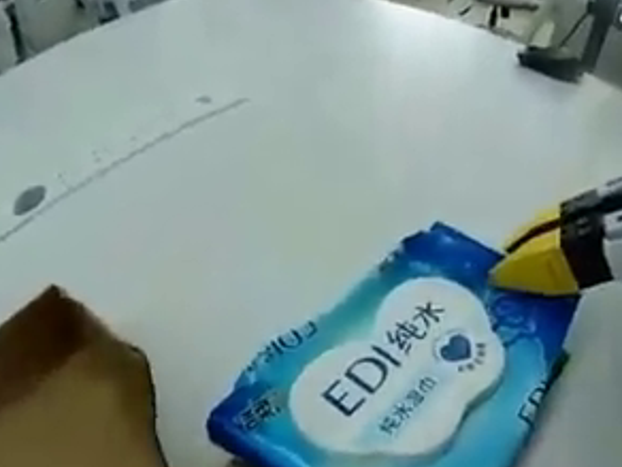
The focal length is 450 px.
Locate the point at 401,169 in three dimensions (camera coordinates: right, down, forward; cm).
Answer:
(7.4, -5.4, 36.4)

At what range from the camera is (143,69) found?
22.61 inches

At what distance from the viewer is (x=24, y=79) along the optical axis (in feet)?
2.12

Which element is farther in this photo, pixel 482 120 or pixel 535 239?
pixel 482 120

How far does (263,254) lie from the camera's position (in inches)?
11.88

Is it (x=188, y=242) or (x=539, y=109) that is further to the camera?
(x=539, y=109)

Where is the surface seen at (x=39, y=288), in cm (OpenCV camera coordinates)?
(-20.7, 3.4, 29.3)

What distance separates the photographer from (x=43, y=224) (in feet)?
1.13

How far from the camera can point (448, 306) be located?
0.705 ft

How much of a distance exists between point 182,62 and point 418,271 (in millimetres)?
489

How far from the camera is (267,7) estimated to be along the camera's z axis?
0.76 m

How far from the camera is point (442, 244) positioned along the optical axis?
0.803ft

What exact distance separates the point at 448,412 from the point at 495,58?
54.6 centimetres

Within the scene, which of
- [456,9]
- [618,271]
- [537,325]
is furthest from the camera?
[456,9]

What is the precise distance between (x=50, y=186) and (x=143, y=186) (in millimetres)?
115

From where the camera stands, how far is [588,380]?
0.22 meters

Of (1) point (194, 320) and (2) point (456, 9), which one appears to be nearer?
(1) point (194, 320)

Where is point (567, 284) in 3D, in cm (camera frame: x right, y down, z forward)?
(12.2, 2.2, 18.8)

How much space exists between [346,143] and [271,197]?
0.09 m

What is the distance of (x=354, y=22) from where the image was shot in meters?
0.67

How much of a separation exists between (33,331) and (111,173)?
0.20 meters

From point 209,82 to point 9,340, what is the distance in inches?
15.31

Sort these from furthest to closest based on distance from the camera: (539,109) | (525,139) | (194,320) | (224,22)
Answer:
(224,22) → (539,109) → (525,139) → (194,320)
